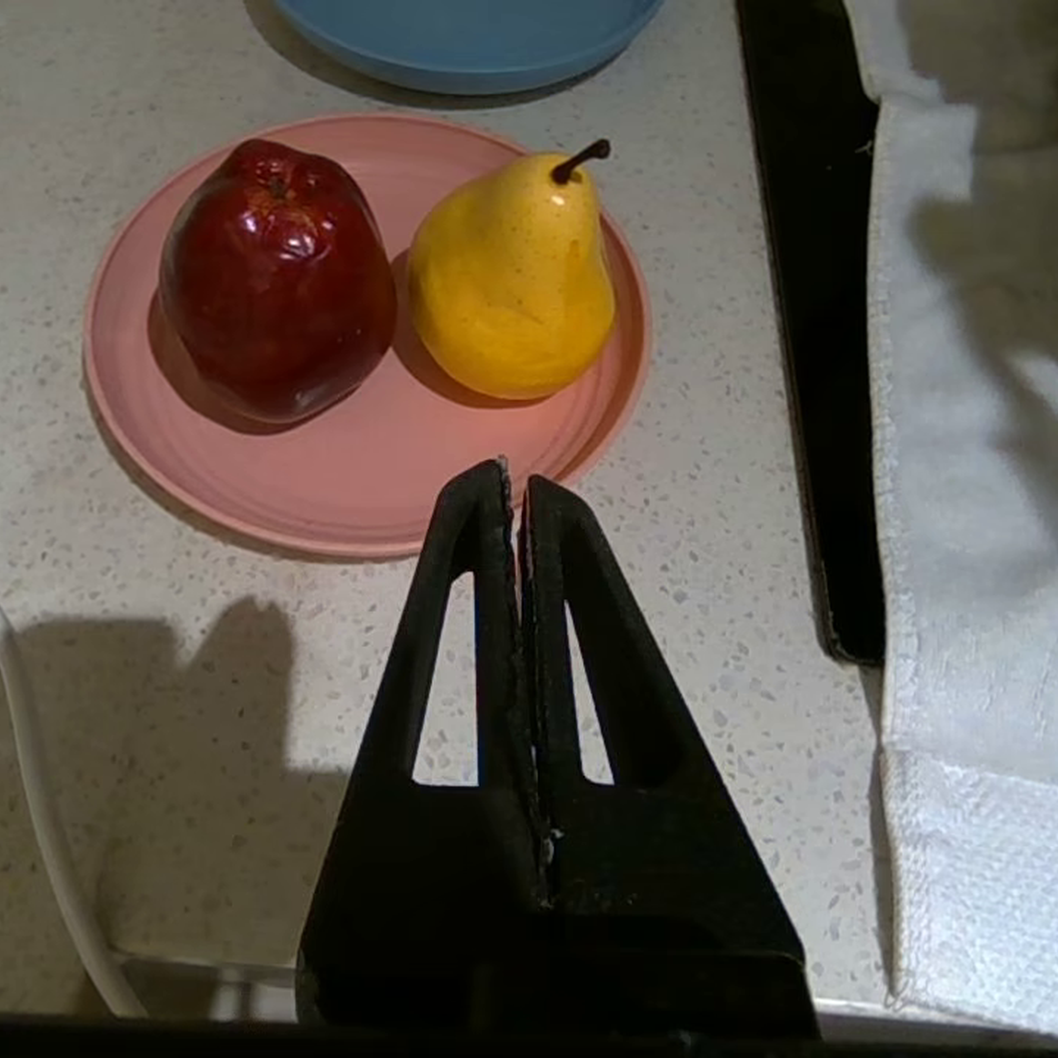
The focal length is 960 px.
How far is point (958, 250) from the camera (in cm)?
38.4
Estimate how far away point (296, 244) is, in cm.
27.1
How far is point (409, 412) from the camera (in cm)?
33.8
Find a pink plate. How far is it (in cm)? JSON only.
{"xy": [321, 487], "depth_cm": 32.3}
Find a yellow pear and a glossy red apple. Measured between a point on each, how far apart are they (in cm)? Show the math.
Yellow pear: at (509, 281), depth ≈ 29.2 cm
Glossy red apple: at (274, 262), depth ≈ 27.1 cm
Offset across the image ≈ 6.9 cm
Depth offset = 29.2 - 27.1 = 2.1 cm
Distance = √(offset across the image² + depth offset²) = √(6.9² + 2.1²) = 7.2 cm
